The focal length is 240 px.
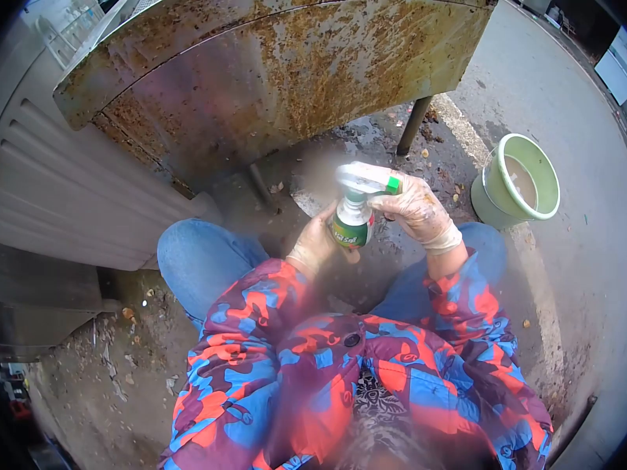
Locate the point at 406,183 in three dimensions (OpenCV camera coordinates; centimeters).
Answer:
(12.1, -6.7, 29.3)

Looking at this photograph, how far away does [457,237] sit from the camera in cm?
27.9

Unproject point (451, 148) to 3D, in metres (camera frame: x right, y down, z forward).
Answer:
(0.623, -0.391, 0.907)

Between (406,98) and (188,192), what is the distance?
21.37 inches

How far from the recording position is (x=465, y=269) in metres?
0.274

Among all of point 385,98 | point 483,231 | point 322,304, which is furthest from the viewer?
point 322,304

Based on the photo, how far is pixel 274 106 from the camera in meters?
0.350

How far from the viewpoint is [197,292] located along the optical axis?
36.6 centimetres

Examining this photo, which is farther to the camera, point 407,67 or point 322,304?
point 322,304

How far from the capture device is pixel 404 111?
980 mm

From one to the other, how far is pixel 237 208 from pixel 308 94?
627mm

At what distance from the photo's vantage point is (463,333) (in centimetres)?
28.8

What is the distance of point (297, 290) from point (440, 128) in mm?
1011

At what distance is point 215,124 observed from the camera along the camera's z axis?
325 millimetres

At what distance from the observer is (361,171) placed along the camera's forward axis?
0.293 m

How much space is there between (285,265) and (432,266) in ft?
0.786

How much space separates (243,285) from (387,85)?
0.482m

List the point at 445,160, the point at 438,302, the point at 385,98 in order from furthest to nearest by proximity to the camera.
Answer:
the point at 445,160 > the point at 385,98 > the point at 438,302

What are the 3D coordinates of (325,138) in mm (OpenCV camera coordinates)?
(50, -413, 969)

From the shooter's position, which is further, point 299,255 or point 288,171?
point 288,171

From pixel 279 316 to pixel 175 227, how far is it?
9.30 inches

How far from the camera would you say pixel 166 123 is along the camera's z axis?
27.0 centimetres

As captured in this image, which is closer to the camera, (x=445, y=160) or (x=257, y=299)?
(x=257, y=299)
